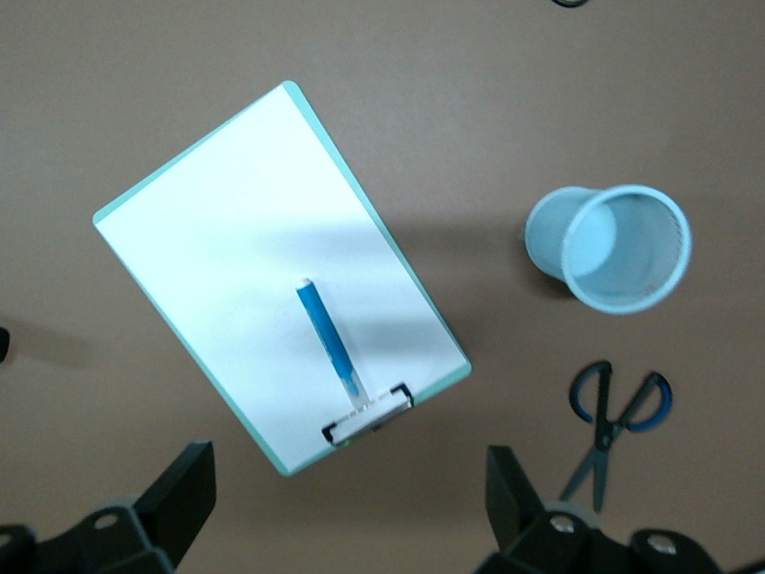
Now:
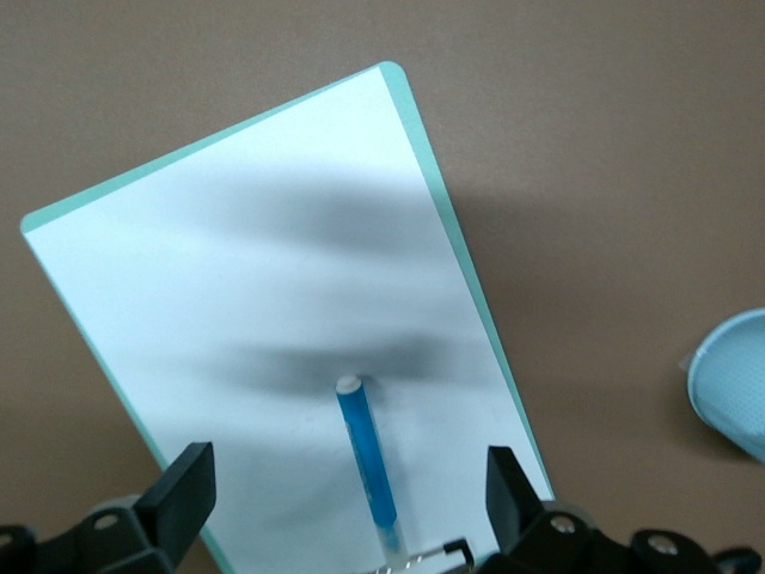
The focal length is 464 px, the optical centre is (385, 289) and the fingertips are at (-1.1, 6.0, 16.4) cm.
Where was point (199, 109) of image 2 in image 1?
[183, 131]
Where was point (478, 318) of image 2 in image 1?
[374, 225]
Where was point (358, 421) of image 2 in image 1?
[313, 306]
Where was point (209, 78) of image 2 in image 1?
[186, 111]
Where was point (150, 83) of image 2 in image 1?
[153, 121]
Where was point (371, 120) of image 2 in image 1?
[284, 118]
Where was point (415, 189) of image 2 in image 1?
[319, 156]
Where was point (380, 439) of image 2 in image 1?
[332, 317]
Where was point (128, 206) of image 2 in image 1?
[152, 196]
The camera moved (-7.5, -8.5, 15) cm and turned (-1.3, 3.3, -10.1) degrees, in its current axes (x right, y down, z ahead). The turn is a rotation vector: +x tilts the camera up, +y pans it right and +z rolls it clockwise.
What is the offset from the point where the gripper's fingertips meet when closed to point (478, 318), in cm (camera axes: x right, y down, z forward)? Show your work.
Same point in image 1: (374, 225)
Lens distortion: small
Without the rotation = (374, 225) rotated by (1.3, -3.3, 10.1) degrees = (360, 211)
Shift in x = 360 - 478 = -118 px
Pixels from centre = 360 - 385 = -25 px
Depth = (focal length * move right - pixels from centre * move ahead) / shift = (464 * (-7.5) - (-25) * 15) / (-118) = (-3480 - (-375)) / (-118) = -3105 / (-118) = 26.3 cm
Right of the camera = (x - centre x) * depth / focal length = (478 - 385) * 26.3 / 464 = 5.3 cm
Down from the camera = (y - centre y) * depth / focal length = (318 - 289) * 26.3 / 464 = 1.6 cm
From the fingertips = (right, down, depth) - fingertips = (5.3, 1.6, 26.3) - (-1.1, 6.0, 16.4) = (6.4, -4.4, 9.9) cm
Would closing now pinch that exact spot? no
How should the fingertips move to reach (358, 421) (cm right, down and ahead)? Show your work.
Same point in image 1: (313, 306)
Lens distortion: small
Without the rotation = (313, 306) rotated by (1.3, -3.3, 10.1) degrees = (285, 280)
Shift in y = 280 - 421 = -141 px
Pixels from centre = 280 - 289 = -9 px
Depth = (focal length * move down - pixels from centre * move ahead) / shift = (464 * (-8.5) - (-9) * 15) / (-141) = (-3944 - (-135)) / (-141) = -3809 / (-141) = 27.0 cm
Right of the camera = (x - centre x) * depth / focal length = (358 - 385) * 27.0 / 464 = -1.6 cm
Down from the camera = (y - centre y) * depth / focal length = (421 - 289) * 27.0 / 464 = 7.7 cm
From the fingertips = (right, down, depth) - fingertips = (-1.6, 7.7, 27.0) - (-1.1, 6.0, 16.4) = (-0.5, 1.7, 10.6) cm
Would closing now pinch that exact spot? no
